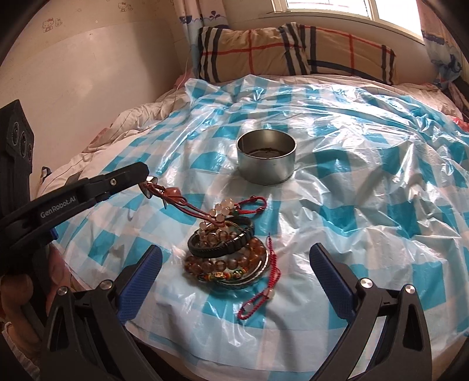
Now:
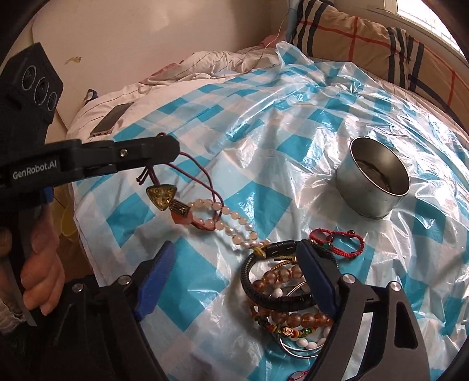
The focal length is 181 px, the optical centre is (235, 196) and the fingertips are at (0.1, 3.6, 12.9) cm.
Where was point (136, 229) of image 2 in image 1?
[110, 248]
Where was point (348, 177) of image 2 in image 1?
[244, 164]
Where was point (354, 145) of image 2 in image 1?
[243, 141]
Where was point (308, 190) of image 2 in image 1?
[216, 185]
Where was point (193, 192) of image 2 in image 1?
[139, 215]
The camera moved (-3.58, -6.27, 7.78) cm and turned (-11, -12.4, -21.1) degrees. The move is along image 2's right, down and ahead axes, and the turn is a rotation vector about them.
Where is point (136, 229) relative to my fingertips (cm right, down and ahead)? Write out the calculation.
In image 1: (110, 248)
Lens distortion: large, but it mostly cancels out here
Without the rotation = (110, 248) rotated by (11, 12.4, 21.1) degrees = (159, 173)
Parallax in y = 173 - 229 = -56 px
Pixels from centre = 173 - 196 = -23 px
Depth = (focal length * move down - pixels from centre * move ahead) / parallax = (181 * (-6.27) - (-23) * 7.78) / (-56) = (-1134.87 - (-178.94)) / (-56) = -955.93 / (-56) = 17.1 cm
Right of the camera: about -10.7 cm
Down from the camera: about 3.5 cm
From the fingertips = (right, down, depth) - fingertips = (-10.7, 3.5, 17.1) - (0.1, 3.6, 12.9) = (-10.8, -0.1, 4.2) cm
Between the fingers? no
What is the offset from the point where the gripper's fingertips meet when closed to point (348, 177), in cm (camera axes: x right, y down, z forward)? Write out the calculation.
In image 1: (244, 164)
Lens distortion: too large to triangulate
Depth: about 17.8 cm
Right of the camera: about 13.0 cm
Down from the camera: about -2.2 cm
From the fingertips = (right, down, depth) - fingertips = (13.0, -2.2, 17.8) - (0.1, 3.6, 12.9) = (12.9, -5.8, 4.9) cm
Between the fingers? no
